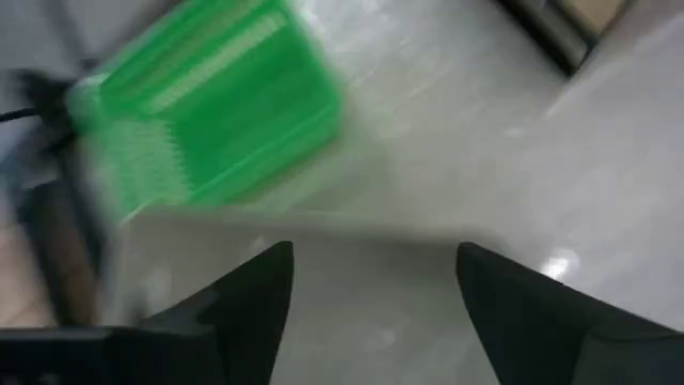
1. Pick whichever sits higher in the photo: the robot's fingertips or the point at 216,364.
The robot's fingertips.
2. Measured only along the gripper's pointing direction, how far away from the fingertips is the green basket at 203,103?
18.8 cm forward.
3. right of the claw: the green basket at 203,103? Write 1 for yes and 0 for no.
0
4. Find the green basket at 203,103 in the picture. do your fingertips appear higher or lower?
Lower.
